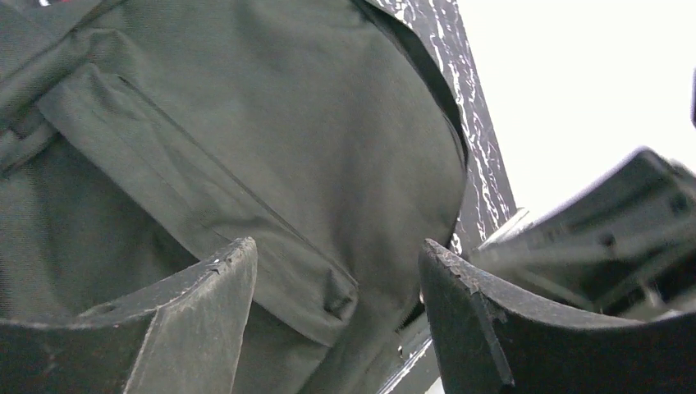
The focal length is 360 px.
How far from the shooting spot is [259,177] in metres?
0.257

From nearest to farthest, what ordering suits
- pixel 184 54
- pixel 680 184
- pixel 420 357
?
1. pixel 680 184
2. pixel 184 54
3. pixel 420 357

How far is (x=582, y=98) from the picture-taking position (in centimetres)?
67.2

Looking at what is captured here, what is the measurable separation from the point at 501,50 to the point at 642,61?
0.241 m

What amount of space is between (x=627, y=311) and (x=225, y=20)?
0.323 meters

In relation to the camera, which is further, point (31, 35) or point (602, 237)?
point (31, 35)

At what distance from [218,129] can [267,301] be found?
123 millimetres

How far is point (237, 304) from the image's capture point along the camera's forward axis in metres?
0.119

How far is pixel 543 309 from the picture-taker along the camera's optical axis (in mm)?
72

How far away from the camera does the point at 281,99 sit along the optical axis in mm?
277

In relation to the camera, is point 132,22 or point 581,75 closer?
point 132,22

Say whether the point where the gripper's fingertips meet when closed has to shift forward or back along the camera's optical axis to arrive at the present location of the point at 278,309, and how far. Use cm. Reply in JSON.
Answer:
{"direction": "forward", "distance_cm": 7.9}

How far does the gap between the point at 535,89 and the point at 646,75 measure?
175 millimetres

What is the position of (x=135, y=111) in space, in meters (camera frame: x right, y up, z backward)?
(-0.128, 0.055, -0.217)

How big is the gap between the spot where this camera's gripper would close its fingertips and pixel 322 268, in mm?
113

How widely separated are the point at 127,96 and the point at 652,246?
0.995 feet

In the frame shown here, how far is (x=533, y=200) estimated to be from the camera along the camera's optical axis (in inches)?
31.14

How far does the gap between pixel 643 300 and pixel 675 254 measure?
29mm

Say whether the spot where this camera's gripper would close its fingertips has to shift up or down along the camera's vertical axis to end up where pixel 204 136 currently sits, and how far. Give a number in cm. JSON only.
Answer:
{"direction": "up", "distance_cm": 6.1}

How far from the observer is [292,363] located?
24.3 cm

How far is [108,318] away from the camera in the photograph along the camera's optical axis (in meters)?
0.061

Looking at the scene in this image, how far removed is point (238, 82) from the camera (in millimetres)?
268

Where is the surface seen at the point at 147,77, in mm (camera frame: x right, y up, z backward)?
(-133, 84, -241)

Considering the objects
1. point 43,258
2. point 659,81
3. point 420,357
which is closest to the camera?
point 43,258

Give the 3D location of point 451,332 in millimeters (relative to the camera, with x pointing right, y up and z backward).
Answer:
(32, -38, -102)

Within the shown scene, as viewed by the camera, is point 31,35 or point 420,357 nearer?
point 31,35

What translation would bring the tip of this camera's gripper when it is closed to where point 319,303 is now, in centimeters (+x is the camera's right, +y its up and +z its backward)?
(-1.3, -5.5, -10.1)
